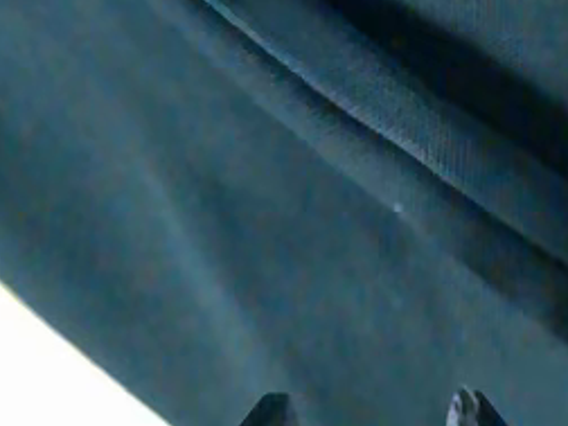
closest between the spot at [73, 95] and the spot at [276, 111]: spot at [276, 111]
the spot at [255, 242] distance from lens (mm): 149
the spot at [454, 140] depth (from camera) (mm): 120
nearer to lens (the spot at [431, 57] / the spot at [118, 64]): spot at [431, 57]
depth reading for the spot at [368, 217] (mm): 136
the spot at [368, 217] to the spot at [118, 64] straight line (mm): 61
